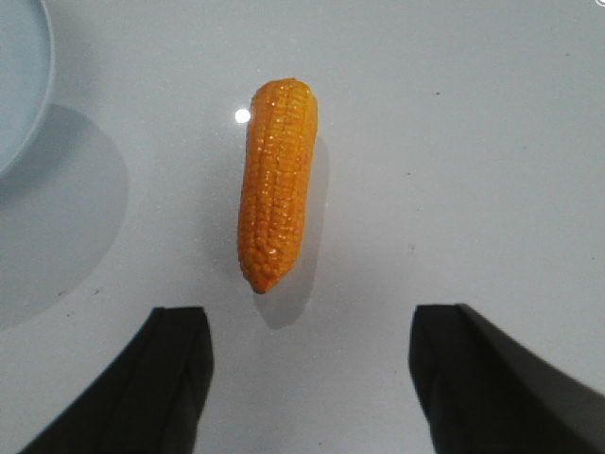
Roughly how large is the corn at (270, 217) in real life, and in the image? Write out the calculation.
Physical span: about 13.2 cm
Endpoints: (261, 292), (288, 79)
Apparent span = sqrt((288 - 261)^2 + (292 - 79)^2) = 215 px
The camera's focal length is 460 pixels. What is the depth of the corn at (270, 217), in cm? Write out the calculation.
Depth = focal length * physical span / apparent span = 460 * 13.2 / 215 = 28.2 cm
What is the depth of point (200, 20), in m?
0.36
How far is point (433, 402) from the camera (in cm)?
9.5
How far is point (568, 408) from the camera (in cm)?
7.1
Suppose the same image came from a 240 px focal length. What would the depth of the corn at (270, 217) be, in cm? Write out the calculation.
Depth = focal length * physical span / apparent span = 240 * 13.2 / 215 = 14.7 cm
